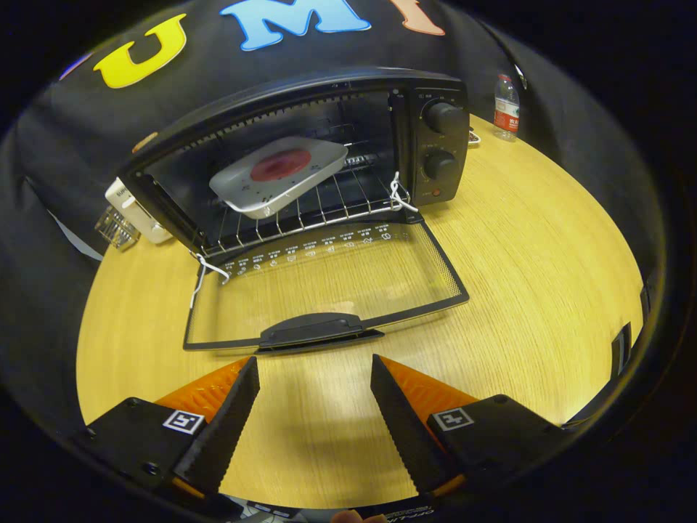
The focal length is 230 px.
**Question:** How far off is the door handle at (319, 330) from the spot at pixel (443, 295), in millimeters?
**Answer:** About 127 millimeters, straight-line.

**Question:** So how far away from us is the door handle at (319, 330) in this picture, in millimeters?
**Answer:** Roughly 180 millimeters.

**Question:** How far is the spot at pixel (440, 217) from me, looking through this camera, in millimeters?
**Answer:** Its depth is about 292 millimeters.

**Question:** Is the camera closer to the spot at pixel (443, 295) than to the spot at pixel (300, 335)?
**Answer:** No.

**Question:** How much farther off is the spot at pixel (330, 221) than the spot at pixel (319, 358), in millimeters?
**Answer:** The spot at pixel (330, 221) is farther by 50 millimeters.

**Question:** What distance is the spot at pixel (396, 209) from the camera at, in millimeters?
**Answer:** Looks like 236 millimeters.

